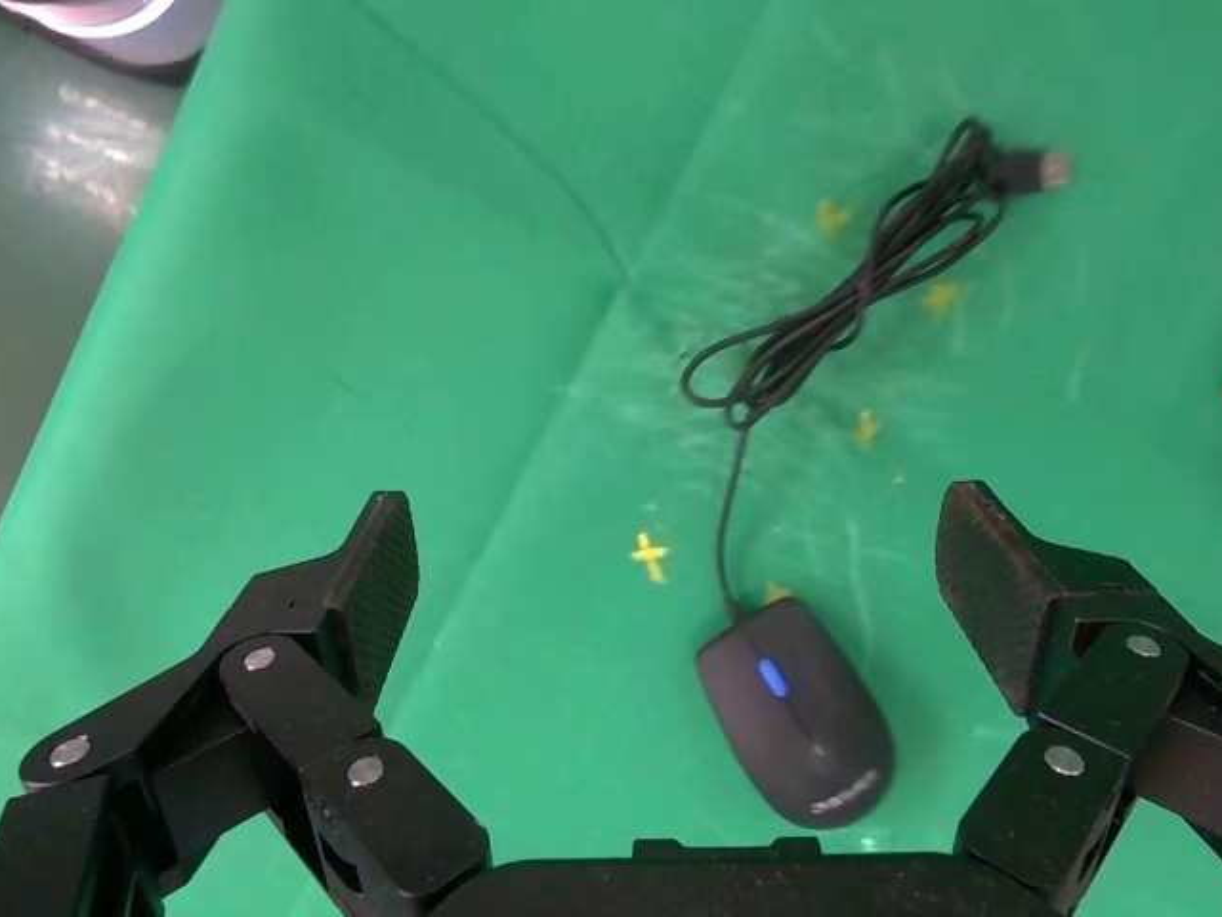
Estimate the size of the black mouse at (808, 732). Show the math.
Actual size ~ 9.6 cm
Edge pixels: (741, 621), (858, 816)
Size in the image = sqrt((858 - 741)**2 + (816 - 621)**2) = 227 px
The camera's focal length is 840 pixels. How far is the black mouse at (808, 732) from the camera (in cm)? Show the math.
Depth = focal length * actual size / size in the image = 840 * 9.6 / 227 = 35.5 cm
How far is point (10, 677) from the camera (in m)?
0.304
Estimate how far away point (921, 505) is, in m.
0.342
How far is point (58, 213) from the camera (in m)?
0.278
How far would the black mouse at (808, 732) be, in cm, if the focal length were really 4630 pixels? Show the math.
Depth = focal length * actual size / size in the image = 4630 * 9.6 / 227 = 195.8 cm
